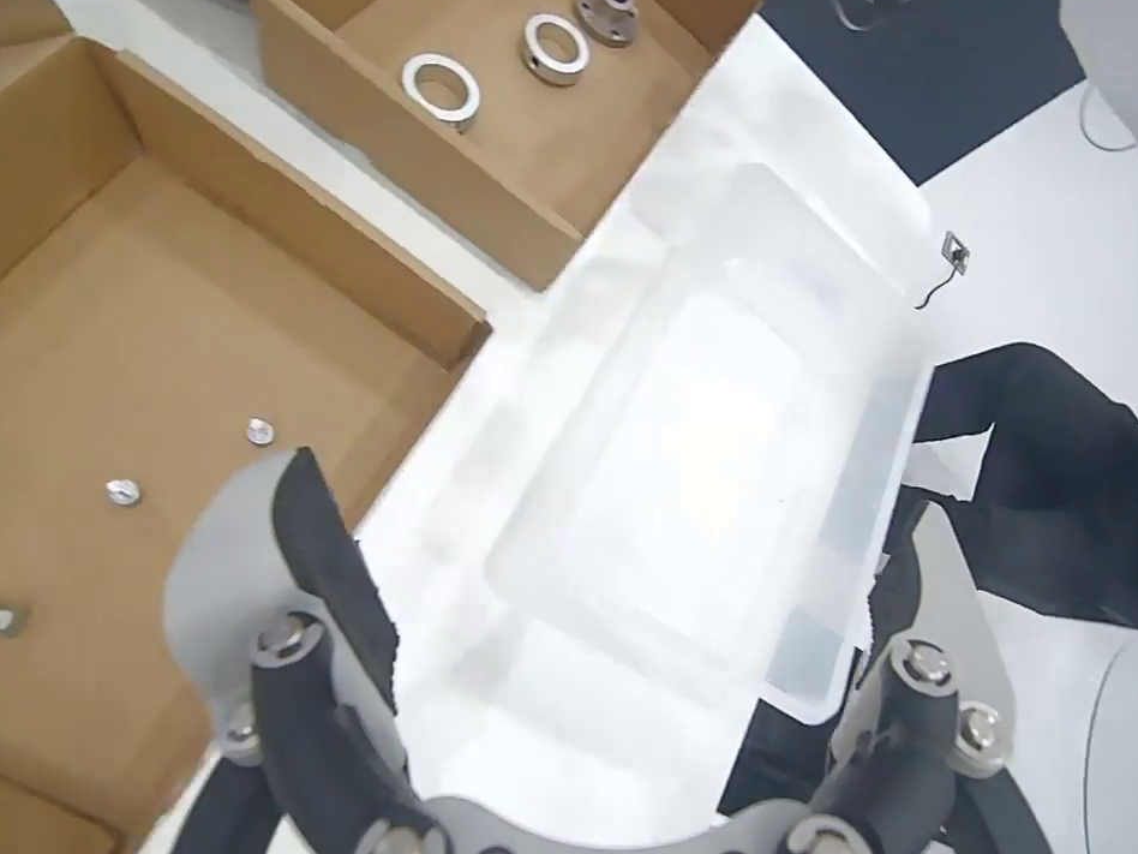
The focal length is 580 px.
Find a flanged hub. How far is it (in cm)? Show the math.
Position in the image: (605, 1)
Edge pixels: (579, 19), (637, 8)
Apparent span = √((637 - 579)² + (19 - 8)²) = 59 px
Actual span ≈ 4.7 cm
Depth = focal length · actual span / apparent span = 580 · 4.7 / 59 = 46.2 cm
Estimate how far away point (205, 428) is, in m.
0.29
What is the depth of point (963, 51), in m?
0.90
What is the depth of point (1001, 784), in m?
0.08
